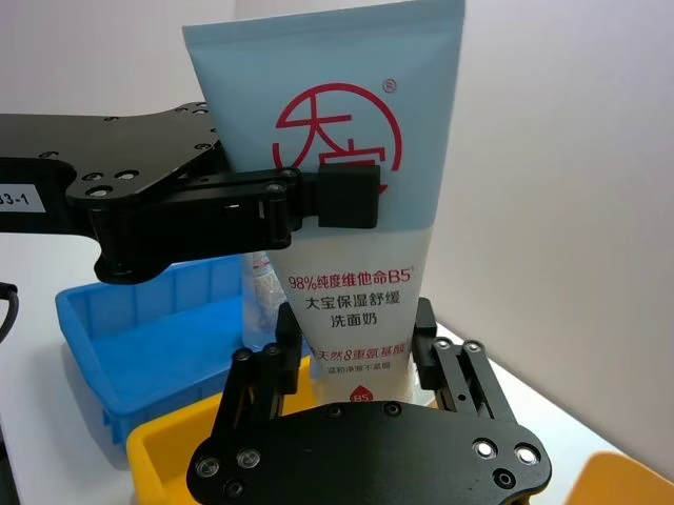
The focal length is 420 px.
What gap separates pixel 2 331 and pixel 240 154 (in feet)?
1.636

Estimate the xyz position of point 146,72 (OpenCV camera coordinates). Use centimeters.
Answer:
(-37.2, -34.9, 79.5)

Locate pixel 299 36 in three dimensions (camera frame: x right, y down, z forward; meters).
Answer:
(-0.010, -0.056, 0.106)

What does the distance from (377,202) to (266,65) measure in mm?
49

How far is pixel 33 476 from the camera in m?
0.325

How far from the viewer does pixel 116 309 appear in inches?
18.18

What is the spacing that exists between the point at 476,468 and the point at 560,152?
426 millimetres

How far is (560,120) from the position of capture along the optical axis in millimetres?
430

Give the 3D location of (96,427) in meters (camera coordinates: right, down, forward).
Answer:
(-0.217, 0.158, 0.367)

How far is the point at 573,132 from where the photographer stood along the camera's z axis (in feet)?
1.395

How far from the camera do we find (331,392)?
0.170m

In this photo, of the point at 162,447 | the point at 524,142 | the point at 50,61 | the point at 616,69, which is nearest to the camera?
the point at 162,447

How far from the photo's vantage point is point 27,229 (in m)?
0.119

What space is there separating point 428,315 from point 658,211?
0.358 metres

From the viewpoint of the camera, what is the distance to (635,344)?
0.437 metres

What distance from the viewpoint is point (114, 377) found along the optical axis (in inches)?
16.53

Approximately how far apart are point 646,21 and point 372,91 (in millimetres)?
395

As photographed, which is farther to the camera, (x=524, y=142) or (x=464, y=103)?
(x=464, y=103)

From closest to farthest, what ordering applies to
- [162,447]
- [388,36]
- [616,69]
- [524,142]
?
[388,36] < [162,447] < [616,69] < [524,142]

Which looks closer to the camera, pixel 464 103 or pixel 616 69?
pixel 616 69

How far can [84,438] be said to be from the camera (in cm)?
35.7

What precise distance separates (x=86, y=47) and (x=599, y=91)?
0.799 metres

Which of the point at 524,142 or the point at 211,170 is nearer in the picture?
the point at 211,170
